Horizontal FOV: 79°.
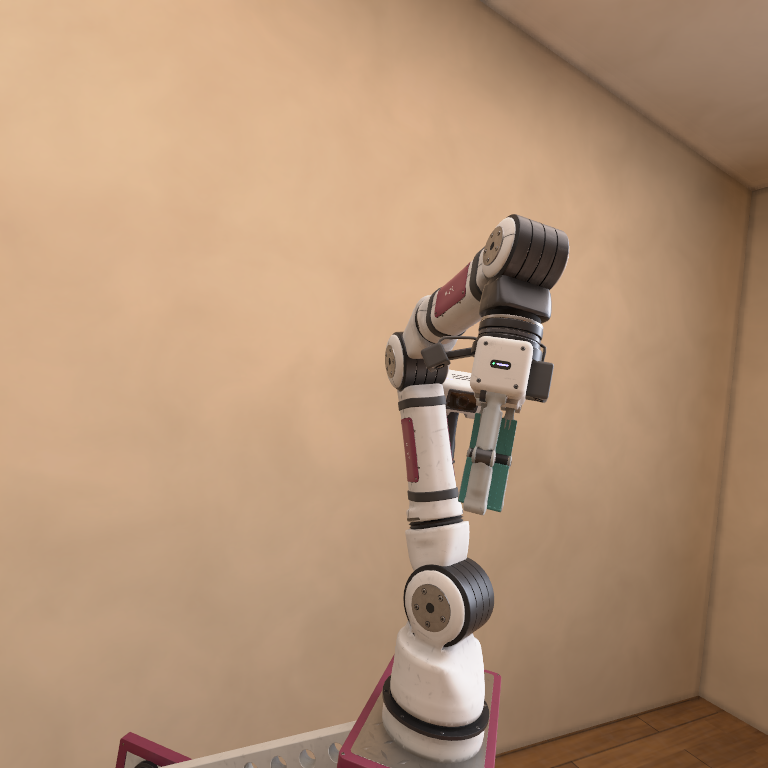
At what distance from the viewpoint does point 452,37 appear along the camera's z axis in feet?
5.747

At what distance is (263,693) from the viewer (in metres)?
1.464

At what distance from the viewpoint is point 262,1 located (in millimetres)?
1418

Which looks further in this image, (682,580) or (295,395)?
(682,580)

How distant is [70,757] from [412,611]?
1.205 meters

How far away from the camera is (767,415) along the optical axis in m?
2.566

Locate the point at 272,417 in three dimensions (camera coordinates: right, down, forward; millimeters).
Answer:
(-353, 106, 1459)

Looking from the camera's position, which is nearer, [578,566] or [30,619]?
[30,619]

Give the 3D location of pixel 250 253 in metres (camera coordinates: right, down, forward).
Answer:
(-0.410, -0.401, 1.417)

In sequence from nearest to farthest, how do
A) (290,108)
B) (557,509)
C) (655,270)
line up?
(290,108), (557,509), (655,270)

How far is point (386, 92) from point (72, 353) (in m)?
1.324

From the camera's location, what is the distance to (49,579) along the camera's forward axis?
3.922 feet

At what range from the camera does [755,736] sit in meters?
2.330

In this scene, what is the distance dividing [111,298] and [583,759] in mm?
2545

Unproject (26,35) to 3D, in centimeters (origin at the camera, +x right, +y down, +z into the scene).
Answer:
(-89.2, -86.9, 115.0)

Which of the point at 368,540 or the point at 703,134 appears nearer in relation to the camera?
the point at 368,540

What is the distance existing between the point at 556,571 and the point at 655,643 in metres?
0.921

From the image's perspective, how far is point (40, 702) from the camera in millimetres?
1192

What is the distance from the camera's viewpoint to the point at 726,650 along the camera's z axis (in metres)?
2.564

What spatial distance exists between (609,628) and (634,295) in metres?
1.647

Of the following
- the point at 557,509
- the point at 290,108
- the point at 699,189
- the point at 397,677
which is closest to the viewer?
the point at 397,677

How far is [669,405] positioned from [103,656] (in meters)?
2.657

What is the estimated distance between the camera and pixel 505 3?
71.07 inches
